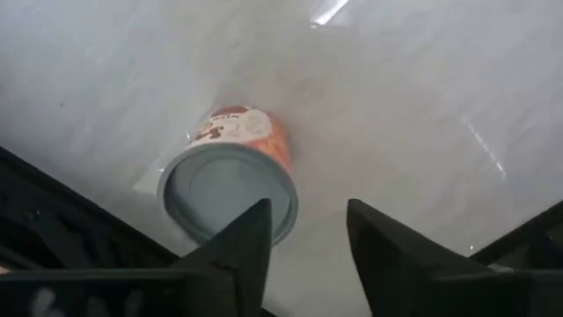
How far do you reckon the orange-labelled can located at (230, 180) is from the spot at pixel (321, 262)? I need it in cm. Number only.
14.5

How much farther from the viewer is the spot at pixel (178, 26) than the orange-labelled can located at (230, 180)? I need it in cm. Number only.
2.5

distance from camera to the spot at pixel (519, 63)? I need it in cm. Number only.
16.4

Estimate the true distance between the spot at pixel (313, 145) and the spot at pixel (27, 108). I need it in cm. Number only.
16.9

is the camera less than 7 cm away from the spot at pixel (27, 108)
No

